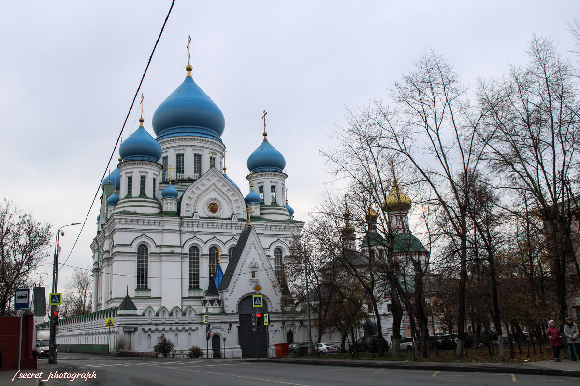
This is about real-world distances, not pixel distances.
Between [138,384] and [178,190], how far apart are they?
33.8 metres

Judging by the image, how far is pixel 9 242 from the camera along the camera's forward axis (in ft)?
101

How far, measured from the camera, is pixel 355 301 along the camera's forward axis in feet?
95.5

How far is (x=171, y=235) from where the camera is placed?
4116 centimetres

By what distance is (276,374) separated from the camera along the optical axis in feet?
49.8

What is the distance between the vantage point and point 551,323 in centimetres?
1548

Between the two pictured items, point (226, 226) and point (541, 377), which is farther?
point (226, 226)

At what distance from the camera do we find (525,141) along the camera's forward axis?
68.6 ft

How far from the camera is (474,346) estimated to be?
34344mm

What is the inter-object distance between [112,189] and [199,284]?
16532 millimetres

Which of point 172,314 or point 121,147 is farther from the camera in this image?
point 121,147

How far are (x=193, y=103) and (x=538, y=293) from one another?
34446 mm

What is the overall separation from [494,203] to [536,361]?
591 centimetres

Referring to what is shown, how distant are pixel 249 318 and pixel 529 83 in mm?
24751

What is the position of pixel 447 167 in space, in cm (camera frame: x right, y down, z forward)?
(627, -103, 2059)

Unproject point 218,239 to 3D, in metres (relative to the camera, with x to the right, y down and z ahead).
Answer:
(-5.99, 3.85, 43.16)

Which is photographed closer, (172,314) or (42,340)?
(172,314)

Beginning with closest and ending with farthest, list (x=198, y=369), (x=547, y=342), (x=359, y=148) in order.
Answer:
(x=198, y=369)
(x=359, y=148)
(x=547, y=342)

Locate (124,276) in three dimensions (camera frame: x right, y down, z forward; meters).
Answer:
(-12.44, 6.30, 38.84)

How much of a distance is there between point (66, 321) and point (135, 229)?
783 inches

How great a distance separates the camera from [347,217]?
75.7 feet

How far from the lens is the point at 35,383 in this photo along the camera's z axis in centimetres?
1339

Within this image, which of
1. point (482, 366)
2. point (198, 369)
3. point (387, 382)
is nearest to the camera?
point (387, 382)
